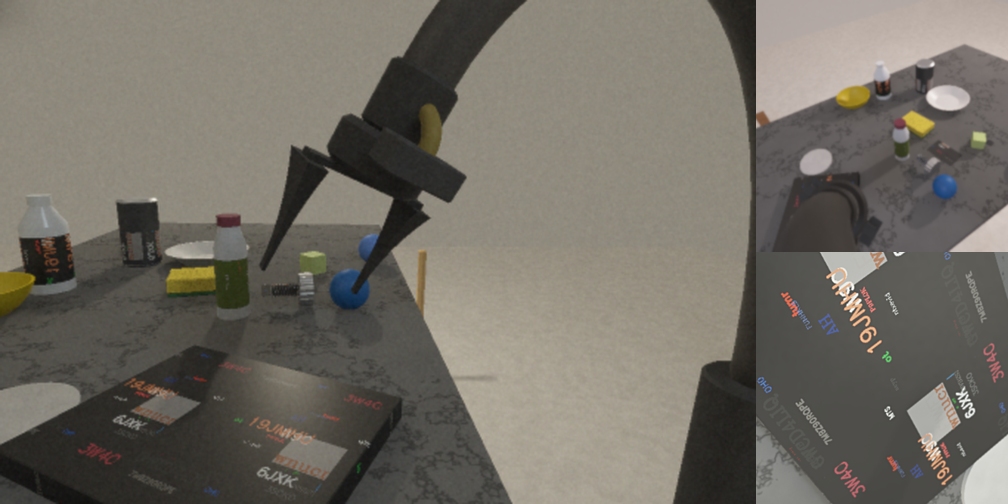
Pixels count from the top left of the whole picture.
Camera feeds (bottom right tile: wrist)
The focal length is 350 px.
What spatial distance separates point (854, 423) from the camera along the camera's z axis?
22.1 cm

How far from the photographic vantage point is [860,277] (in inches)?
7.59

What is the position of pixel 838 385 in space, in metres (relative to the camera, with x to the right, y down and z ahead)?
(-0.026, 0.004, 0.206)

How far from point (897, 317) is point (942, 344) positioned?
0.132 feet

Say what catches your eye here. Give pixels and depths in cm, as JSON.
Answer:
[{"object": "box", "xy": [864, 358], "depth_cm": 21.0}, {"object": "coaster", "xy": [1002, 476], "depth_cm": 34.3}]

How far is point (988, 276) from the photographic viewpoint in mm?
238

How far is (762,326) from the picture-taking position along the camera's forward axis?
0.568ft

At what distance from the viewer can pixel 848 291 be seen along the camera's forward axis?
192 mm

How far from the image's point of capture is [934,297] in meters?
0.222

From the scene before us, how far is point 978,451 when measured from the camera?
0.288 metres

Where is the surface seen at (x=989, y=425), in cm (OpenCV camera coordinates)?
(8.3, 3.8, 28.6)

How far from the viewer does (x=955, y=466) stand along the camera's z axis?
28.1 centimetres
